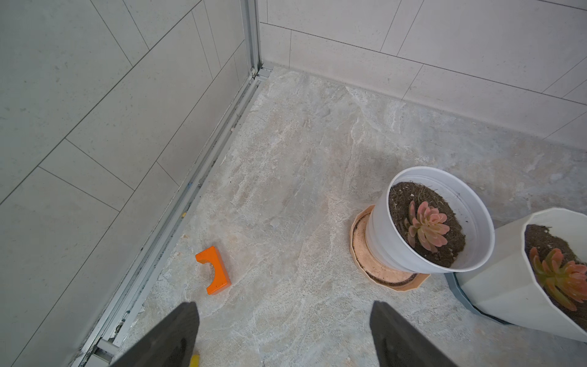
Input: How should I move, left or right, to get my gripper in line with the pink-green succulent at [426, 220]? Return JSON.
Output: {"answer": "right"}
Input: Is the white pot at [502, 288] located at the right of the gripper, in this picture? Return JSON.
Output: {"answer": true}
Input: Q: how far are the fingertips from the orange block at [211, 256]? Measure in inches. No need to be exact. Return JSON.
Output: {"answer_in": 10}
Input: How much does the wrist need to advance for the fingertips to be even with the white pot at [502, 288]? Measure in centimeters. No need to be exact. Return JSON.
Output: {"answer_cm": 11}
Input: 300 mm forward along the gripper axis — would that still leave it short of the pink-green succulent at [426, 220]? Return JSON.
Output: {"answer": false}
